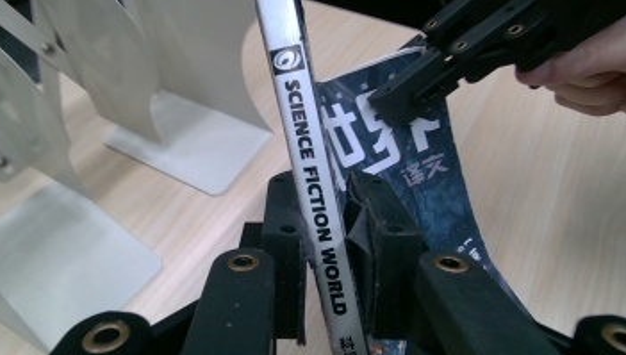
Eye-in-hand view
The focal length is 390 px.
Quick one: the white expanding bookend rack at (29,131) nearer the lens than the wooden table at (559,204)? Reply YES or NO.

YES

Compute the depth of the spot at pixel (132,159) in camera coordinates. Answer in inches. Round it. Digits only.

13

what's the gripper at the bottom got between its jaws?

a magazine, held by its spine

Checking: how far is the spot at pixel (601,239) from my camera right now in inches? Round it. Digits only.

11

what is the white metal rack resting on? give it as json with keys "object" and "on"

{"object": "white metal rack", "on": "wooden table"}

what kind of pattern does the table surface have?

light wood grain

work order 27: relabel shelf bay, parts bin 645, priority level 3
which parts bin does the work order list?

bin 645

